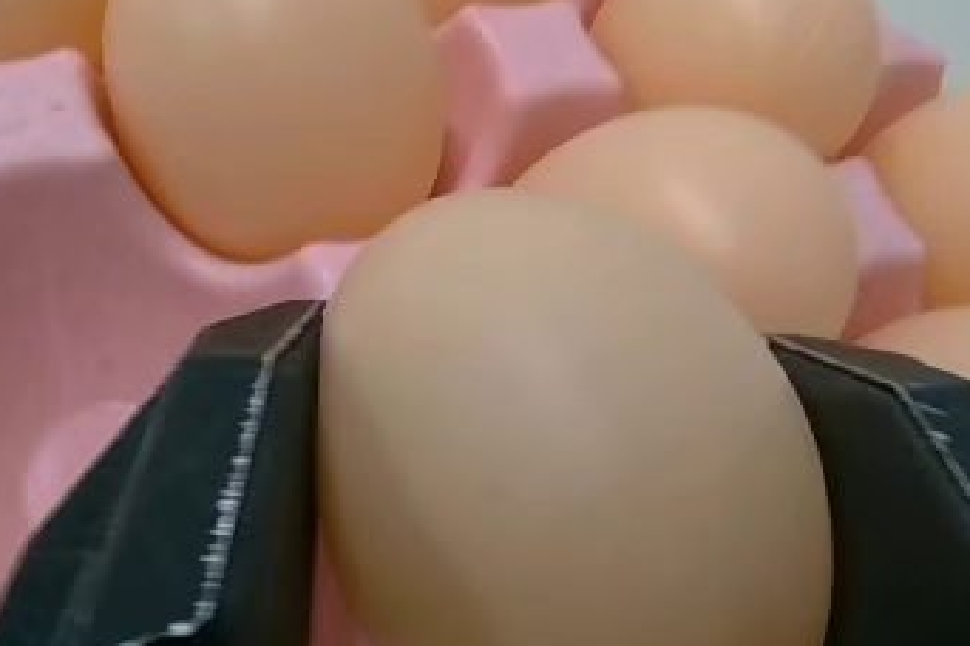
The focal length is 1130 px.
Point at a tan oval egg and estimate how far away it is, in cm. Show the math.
Location: (574, 497)
Edges: (321, 488), (821, 488)
Size in pixels = 821 - 321 = 500 px
Physical size ≈ 3.6 cm
Depth = focal length · physical size / size in pixels = 1130 · 3.6 / 500 = 8.1 cm
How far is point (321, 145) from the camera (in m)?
0.12
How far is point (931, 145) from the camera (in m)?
0.15
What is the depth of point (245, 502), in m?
0.06
